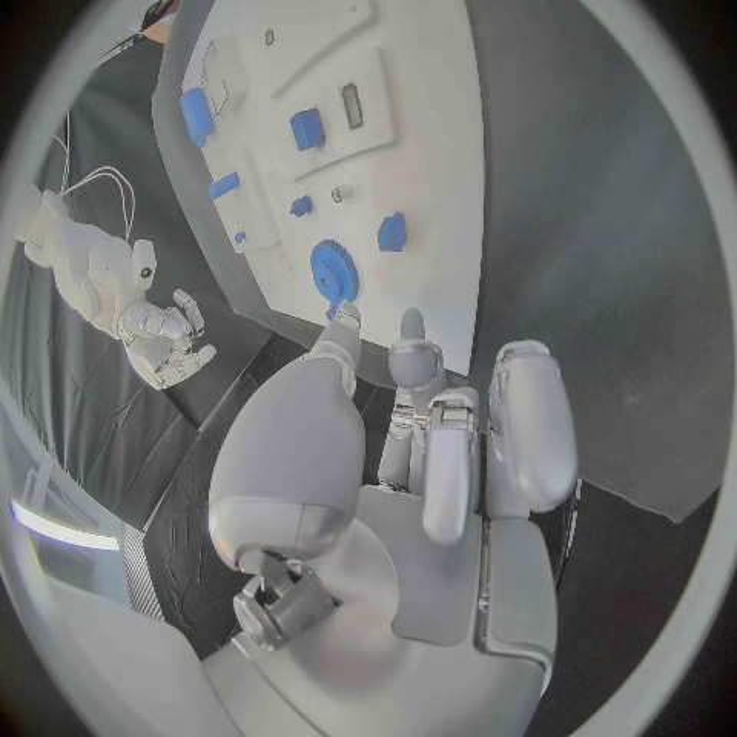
[INFO] the surface at (320, 201) distance from lens: 0.160 metres
[INFO] more distant: the surface at (493, 257) or the surface at (395, 281): The surface at (395, 281)
[INFO] distance from the surface at (395, 281) to the surface at (352, 226): 0.053 metres
[INFO] depth order the surface at (352, 226) vs the surface at (465, 208) - farther: The surface at (352, 226)
[INFO] the surface at (393, 157) depth from viewpoint: 0.107 metres
[INFO] the surface at (522, 244) depth (from camera): 0.098 metres
